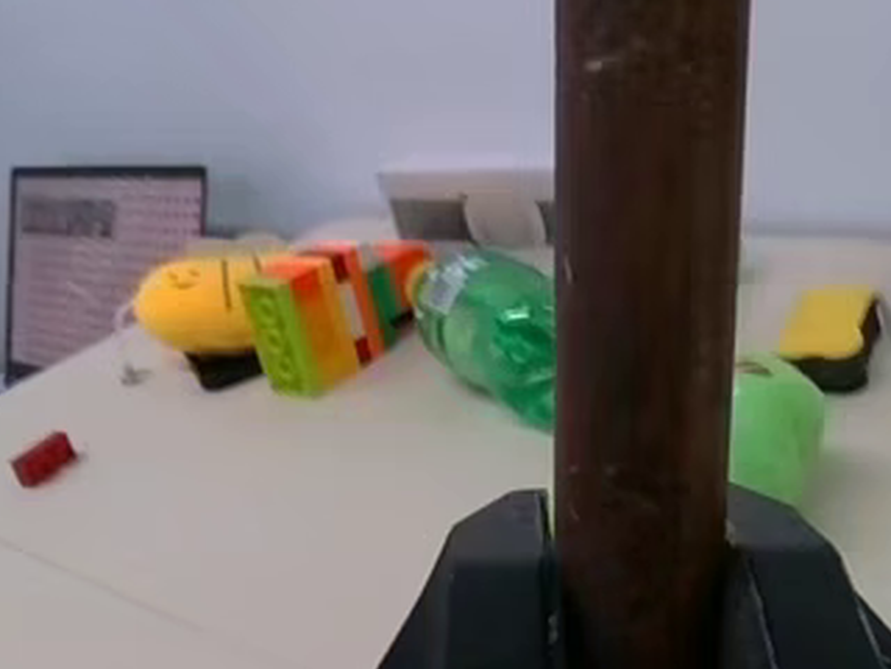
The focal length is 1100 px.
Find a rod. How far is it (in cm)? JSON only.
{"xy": [658, 171], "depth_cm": 7.0}
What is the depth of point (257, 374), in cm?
62.5
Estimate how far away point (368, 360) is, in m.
0.607
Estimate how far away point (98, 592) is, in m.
0.446
